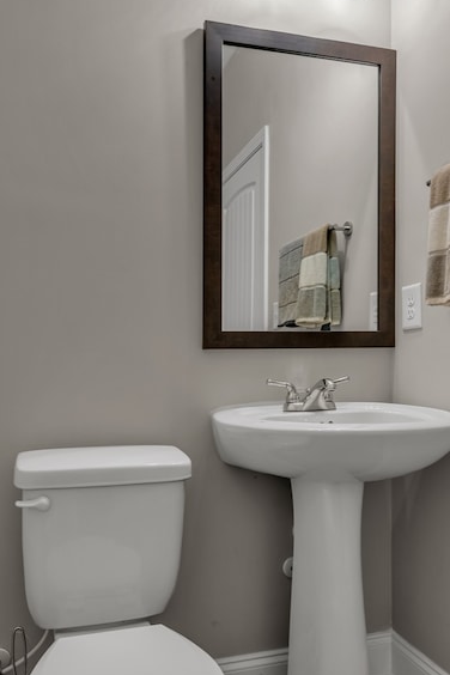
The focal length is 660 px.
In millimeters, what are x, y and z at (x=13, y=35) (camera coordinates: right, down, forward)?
(-525, -753, 1697)

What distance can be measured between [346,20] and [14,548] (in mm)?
1745

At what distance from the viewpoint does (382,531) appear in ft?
6.53

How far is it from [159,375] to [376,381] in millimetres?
664

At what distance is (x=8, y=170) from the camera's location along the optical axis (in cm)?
169

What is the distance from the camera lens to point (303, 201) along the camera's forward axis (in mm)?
1889

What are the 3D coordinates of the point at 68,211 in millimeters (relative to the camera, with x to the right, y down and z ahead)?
(-399, -323, 1727)

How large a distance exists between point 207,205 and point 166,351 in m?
0.41

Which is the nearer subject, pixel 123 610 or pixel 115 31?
pixel 123 610

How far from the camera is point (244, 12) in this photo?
73.8 inches

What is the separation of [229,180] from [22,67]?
0.59 metres

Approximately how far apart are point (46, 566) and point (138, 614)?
238mm

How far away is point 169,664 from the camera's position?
3.96 ft

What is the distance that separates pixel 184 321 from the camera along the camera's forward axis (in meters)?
1.80

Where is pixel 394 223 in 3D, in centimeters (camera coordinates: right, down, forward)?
(52, -35, 199)

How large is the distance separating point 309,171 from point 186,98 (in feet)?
1.31

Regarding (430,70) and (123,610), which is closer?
(123,610)

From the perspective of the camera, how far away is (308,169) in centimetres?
191

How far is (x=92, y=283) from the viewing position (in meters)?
1.74

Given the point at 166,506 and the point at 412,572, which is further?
the point at 412,572

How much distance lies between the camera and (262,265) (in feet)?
6.08
